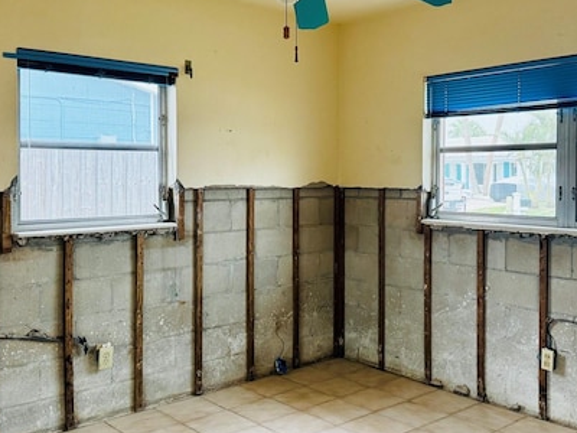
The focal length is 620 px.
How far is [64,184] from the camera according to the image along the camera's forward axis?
11.6ft

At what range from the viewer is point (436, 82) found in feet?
13.4

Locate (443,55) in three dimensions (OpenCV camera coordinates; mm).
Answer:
(1019, -1057, 4023)

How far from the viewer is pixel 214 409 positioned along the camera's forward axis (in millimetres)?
3886

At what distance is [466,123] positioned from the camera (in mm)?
4026

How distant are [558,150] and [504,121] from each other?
41cm

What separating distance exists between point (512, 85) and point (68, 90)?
8.47 feet

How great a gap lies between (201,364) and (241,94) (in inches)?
70.7

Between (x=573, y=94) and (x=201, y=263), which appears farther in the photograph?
(x=201, y=263)

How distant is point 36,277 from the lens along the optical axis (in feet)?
11.3

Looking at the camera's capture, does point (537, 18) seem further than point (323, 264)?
No

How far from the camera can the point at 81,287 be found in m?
3.59

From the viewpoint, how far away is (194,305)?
406 centimetres

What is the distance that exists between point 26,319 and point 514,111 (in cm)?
301

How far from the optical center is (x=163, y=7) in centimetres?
379

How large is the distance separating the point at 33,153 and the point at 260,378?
2122 mm

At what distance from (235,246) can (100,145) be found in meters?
1.13

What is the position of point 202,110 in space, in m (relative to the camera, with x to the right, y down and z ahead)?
(-0.55, -0.68, 4.02)

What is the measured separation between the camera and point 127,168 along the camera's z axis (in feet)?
12.4

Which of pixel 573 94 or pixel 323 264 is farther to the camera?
pixel 323 264

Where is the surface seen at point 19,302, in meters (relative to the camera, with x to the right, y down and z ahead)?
(-1.42, 0.45, 3.39)
